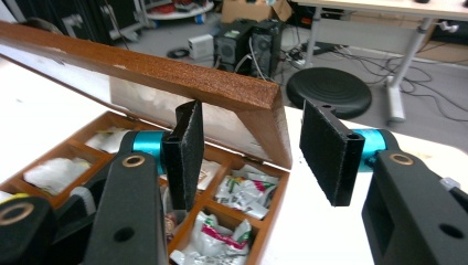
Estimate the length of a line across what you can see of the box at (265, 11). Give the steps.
Real size ≈ 70.3 cm
Edge pixels: (222, 11), (291, 11)
Size in pixels = 291 - 222 = 69 px
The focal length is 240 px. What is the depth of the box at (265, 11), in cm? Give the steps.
Depth = focal length · real size / size in pixels = 240 · 70.3 / 69 = 244.5 cm
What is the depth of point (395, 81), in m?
1.536
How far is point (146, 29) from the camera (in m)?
2.585
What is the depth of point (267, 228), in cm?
20.4
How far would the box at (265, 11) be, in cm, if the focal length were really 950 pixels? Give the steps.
Depth = focal length · real size / size in pixels = 950 · 70.3 / 69 = 967.9 cm
